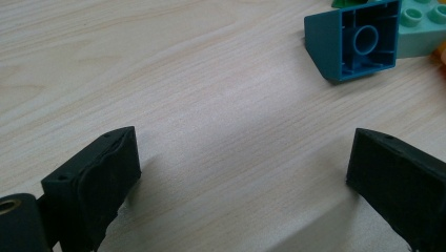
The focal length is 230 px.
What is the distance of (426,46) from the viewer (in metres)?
0.120

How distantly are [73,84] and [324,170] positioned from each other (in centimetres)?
13.1

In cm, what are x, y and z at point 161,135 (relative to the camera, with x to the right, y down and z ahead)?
(-2.8, 0.5, 10.6)

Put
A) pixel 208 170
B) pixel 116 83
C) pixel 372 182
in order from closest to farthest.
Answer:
pixel 372 182 < pixel 208 170 < pixel 116 83

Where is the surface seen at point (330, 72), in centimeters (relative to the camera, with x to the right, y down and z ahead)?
(5.4, -2.7, 11.4)

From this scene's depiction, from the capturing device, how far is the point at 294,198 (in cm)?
9.3

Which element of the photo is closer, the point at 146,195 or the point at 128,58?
the point at 146,195

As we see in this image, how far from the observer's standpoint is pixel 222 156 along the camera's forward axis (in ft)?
0.332

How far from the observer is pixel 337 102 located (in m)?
0.114

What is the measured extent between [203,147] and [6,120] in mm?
97

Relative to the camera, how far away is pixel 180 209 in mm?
91

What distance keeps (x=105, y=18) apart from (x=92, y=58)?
3.3 centimetres

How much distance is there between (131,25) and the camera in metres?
0.139

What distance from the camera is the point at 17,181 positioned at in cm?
9.7

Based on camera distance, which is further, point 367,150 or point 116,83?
point 116,83

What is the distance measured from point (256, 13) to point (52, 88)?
0.408ft

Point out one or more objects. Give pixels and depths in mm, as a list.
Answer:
- mint brick (424, 25): 112 mm

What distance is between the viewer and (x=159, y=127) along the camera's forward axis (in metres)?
0.108
